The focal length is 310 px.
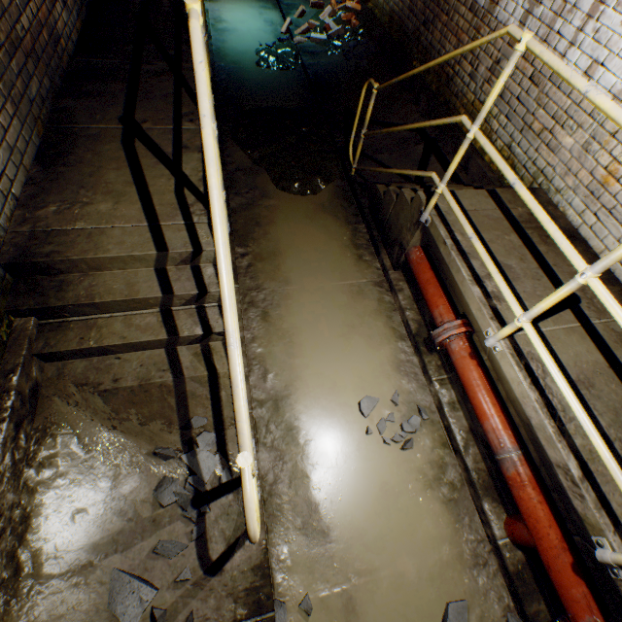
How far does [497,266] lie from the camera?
2525 millimetres

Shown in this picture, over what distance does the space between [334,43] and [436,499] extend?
7.71 meters

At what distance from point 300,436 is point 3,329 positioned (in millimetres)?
2178

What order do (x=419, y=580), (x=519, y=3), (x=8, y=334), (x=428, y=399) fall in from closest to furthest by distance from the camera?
1. (x=8, y=334)
2. (x=419, y=580)
3. (x=428, y=399)
4. (x=519, y=3)

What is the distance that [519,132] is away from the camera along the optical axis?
335 cm

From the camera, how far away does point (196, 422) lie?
2.26m

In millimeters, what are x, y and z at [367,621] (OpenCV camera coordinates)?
(378, 2065, 2068)

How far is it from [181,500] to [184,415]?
1.78ft

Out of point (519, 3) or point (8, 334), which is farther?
point (519, 3)

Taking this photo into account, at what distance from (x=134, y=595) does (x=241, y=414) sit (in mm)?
1438

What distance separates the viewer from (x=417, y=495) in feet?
8.18

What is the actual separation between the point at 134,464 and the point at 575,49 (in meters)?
4.91

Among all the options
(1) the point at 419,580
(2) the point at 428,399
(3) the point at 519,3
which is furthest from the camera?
(3) the point at 519,3

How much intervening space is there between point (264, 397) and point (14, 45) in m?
3.38

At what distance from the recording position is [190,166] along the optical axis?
2676 mm

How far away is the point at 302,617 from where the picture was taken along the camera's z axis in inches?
80.3

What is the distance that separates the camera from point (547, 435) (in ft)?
6.19

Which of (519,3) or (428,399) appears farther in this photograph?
(519,3)

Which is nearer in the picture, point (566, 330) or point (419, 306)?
point (566, 330)

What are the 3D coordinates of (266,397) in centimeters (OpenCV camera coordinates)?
(-39, 76, 274)

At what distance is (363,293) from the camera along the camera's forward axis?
3449 mm

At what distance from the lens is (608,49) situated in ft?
8.21

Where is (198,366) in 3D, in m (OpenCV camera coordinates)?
(-0.83, 0.41, 2.30)
